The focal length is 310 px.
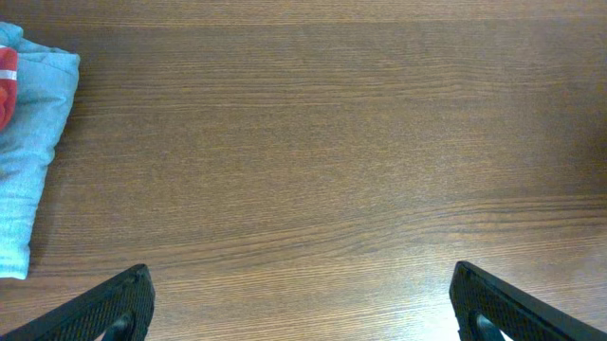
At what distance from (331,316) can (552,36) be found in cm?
45.8

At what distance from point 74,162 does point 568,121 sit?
1.889ft

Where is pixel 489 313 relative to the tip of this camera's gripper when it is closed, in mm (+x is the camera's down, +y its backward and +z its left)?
(2, 19, -47)

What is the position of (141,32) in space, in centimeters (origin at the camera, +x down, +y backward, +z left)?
(-15.8, -34.7, 18.6)

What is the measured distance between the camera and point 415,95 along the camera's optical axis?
36.9 centimetres

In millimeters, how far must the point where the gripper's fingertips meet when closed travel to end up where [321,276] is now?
234

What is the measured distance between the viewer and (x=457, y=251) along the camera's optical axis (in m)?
0.34

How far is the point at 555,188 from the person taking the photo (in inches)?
14.36

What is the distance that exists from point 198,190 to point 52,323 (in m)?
0.27

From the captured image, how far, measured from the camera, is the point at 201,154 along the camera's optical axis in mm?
327

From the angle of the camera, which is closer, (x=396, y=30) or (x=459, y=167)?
(x=459, y=167)

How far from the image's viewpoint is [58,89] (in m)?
0.29

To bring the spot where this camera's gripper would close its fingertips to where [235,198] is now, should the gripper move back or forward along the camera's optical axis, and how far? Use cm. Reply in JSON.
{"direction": "forward", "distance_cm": 22.7}

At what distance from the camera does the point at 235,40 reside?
357mm

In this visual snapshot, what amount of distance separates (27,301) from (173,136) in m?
0.20

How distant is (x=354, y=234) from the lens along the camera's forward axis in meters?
0.33

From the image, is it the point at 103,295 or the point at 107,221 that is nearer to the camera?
the point at 103,295

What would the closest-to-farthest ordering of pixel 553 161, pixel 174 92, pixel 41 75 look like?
pixel 41 75 < pixel 174 92 < pixel 553 161

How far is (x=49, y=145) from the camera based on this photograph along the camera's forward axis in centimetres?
28.6

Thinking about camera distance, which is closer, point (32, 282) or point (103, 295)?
point (103, 295)

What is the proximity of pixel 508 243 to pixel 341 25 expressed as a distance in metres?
0.32

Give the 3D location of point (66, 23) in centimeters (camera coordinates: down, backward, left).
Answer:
(-16.5, -34.0, 26.6)

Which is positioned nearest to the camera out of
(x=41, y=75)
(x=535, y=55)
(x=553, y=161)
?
(x=41, y=75)

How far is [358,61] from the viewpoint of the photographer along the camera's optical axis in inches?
14.54

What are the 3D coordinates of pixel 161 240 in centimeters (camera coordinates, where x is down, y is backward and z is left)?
(6.9, -30.6, 14.4)

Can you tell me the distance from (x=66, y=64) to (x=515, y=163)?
0.49 meters

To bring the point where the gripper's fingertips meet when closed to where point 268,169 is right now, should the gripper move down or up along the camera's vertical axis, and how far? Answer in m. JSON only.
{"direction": "up", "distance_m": 0.036}
